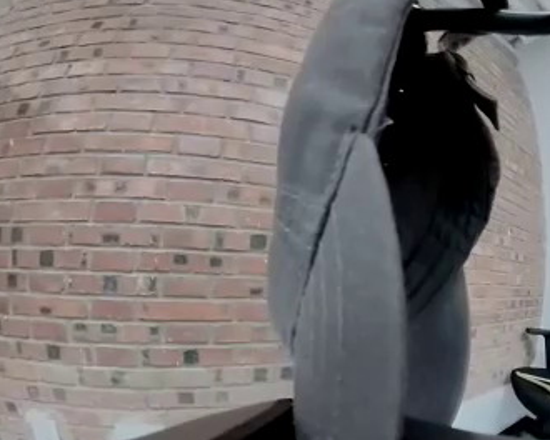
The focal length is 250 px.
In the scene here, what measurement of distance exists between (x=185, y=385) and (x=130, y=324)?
0.676 feet

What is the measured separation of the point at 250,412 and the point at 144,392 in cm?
64.3

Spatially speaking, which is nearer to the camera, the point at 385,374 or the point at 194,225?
the point at 385,374

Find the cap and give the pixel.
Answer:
(357, 262)

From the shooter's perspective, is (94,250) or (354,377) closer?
(354,377)

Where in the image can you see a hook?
[512, 19]

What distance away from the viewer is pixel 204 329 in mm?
569

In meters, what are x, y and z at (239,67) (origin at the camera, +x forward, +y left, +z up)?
(0.712, 0.107, 0.443)

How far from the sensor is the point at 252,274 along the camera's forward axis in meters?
0.620

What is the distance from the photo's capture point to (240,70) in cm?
71.0

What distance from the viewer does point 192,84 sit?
67.2 centimetres

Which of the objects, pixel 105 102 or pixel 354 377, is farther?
pixel 105 102

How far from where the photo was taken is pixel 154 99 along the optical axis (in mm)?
642

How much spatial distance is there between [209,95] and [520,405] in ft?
6.705

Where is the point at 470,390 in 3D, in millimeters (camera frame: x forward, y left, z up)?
(724, -853, -703)

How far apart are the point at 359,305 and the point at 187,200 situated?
0.608 m

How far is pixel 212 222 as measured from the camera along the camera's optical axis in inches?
24.45

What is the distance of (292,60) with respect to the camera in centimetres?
75.8

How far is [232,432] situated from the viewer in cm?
5.8
